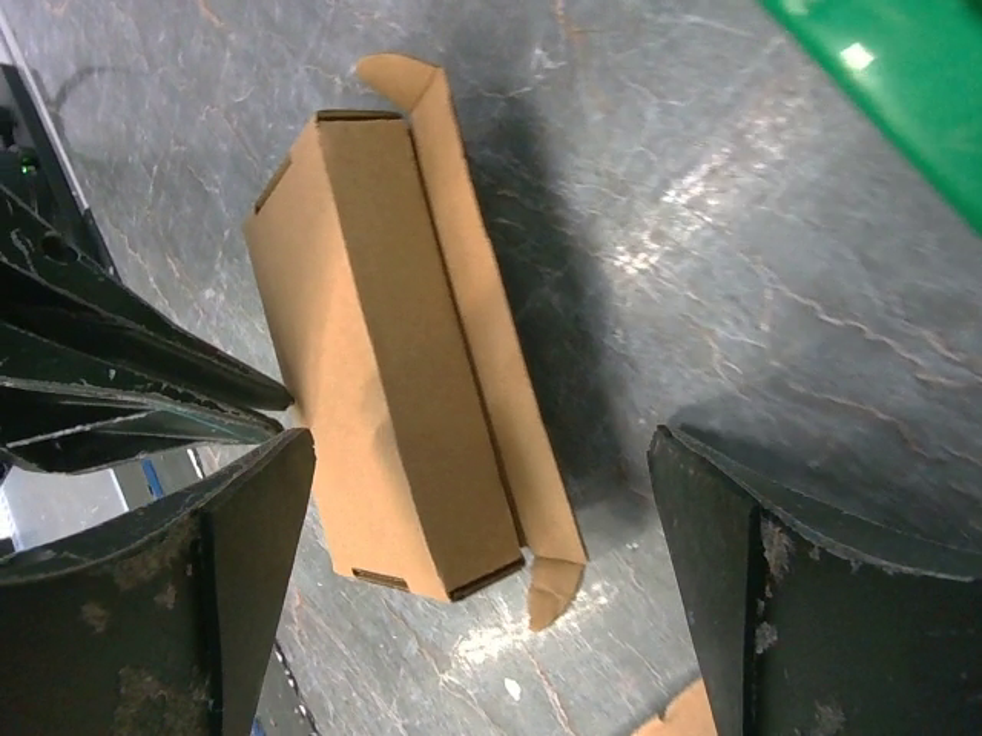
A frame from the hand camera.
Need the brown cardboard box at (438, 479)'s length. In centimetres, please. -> 12.9
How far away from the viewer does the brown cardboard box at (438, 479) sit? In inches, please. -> 6.1
